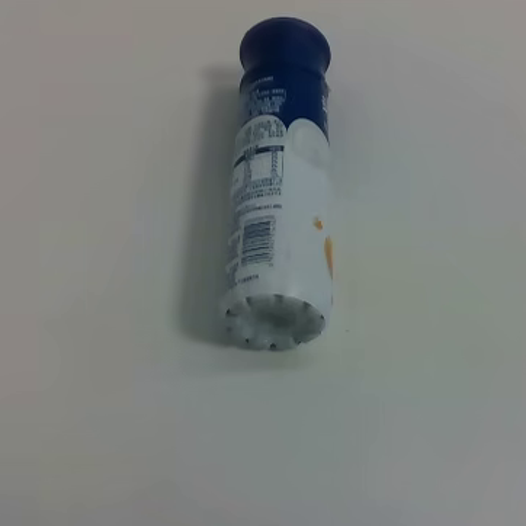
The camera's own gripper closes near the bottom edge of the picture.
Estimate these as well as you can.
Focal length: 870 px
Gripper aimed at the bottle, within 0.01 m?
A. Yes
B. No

B

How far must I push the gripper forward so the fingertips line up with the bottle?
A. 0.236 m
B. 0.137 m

B

